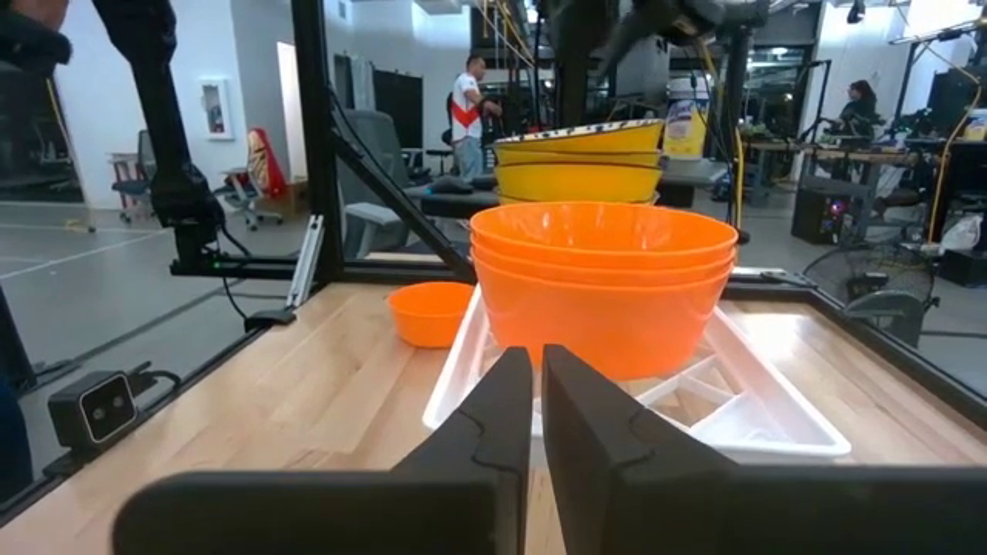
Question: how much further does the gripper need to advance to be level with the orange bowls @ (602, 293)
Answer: 71 millimeters

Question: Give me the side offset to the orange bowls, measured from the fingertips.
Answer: right: 30 millimeters

